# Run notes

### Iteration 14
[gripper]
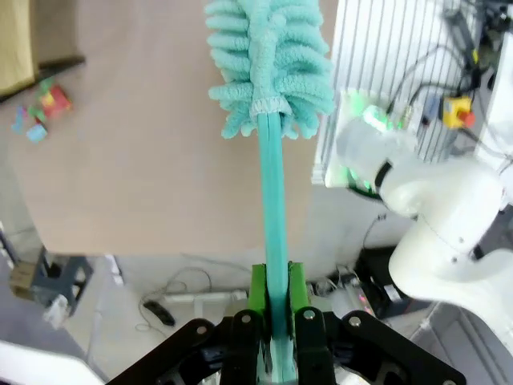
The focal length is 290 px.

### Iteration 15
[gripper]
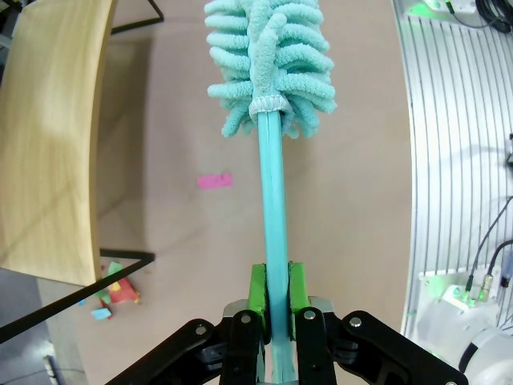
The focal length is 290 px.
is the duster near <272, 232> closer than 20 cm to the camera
yes

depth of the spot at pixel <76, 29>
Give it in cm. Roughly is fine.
26 cm

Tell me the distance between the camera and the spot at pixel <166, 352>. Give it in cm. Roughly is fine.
9 cm

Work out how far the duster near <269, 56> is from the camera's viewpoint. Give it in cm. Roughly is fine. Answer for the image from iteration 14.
11 cm

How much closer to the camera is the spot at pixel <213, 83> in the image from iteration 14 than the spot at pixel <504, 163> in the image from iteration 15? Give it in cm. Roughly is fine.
9 cm

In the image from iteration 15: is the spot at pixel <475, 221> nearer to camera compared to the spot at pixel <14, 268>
no

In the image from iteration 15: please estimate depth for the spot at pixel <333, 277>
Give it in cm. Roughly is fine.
41 cm

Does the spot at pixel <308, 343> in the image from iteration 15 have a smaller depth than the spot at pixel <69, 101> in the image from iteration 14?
yes

